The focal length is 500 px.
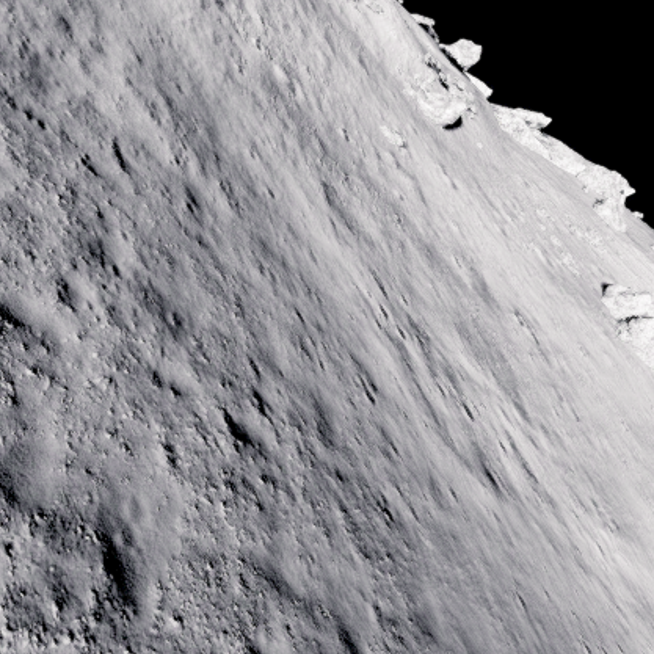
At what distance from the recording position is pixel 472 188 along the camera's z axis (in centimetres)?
3504

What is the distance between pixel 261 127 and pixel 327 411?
11217mm

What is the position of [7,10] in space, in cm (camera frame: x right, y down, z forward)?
(-674, -668, 939)

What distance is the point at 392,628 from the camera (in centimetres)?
939

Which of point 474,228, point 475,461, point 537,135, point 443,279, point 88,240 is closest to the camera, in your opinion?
point 88,240

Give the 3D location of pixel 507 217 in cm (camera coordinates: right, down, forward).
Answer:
(1264, -796, 3630)

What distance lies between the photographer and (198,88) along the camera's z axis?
15.0 meters

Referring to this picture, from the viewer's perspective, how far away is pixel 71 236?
26.2ft

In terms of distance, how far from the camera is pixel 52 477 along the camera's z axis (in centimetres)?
585

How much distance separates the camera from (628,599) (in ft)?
64.2

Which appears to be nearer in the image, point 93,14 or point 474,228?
point 93,14

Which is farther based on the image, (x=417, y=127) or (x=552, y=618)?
(x=417, y=127)

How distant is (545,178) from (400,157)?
28.9 metres

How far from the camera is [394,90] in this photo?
3420 centimetres

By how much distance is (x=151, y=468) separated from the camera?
277 inches

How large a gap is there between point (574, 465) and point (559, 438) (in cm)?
114

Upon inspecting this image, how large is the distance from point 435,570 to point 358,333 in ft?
20.8

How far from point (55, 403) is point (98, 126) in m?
6.68

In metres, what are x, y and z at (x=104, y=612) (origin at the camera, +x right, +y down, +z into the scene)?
(-2.46, 3.10, 5.63)

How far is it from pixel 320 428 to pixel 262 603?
396cm

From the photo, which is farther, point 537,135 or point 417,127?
point 537,135

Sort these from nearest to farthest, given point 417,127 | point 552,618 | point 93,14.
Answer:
1. point 93,14
2. point 552,618
3. point 417,127

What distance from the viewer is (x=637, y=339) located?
35.9 meters
